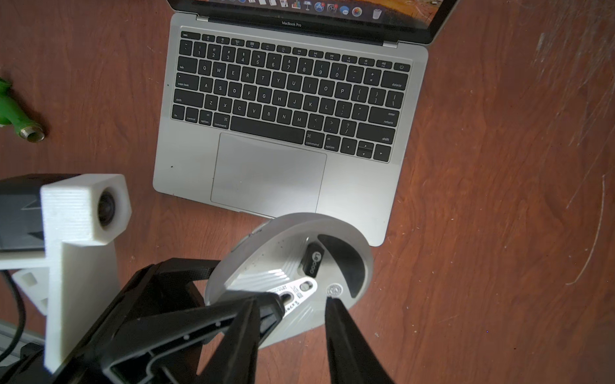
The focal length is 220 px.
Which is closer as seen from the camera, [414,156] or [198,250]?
[414,156]

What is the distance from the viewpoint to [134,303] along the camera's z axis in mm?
135

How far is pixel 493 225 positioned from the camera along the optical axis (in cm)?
27.5

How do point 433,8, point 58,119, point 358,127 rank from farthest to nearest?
point 58,119 → point 358,127 → point 433,8

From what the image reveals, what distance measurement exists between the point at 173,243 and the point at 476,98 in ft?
1.357

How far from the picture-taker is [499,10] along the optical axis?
249 millimetres

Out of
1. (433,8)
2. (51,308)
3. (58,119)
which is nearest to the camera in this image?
(51,308)

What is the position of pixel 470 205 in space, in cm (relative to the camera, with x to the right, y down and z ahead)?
(19.1, 1.5, 27.3)

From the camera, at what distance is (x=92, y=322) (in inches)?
4.89

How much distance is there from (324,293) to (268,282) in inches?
1.41

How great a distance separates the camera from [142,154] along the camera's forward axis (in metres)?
0.286

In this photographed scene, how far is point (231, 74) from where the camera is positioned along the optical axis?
0.864 ft

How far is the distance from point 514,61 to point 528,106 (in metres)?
0.048

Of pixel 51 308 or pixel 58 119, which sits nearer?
pixel 51 308

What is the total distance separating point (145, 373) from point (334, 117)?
0.843 ft

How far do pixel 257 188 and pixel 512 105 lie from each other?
0.305m

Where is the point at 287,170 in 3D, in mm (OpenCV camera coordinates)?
(-26, -25, 272)

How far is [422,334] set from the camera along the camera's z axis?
0.294 m

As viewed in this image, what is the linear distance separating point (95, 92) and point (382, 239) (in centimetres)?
42.0

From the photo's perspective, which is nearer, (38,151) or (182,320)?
(182,320)

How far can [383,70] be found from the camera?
0.255 m

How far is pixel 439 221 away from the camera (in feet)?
0.907

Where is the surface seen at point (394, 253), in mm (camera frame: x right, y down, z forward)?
(107, 72, 284)
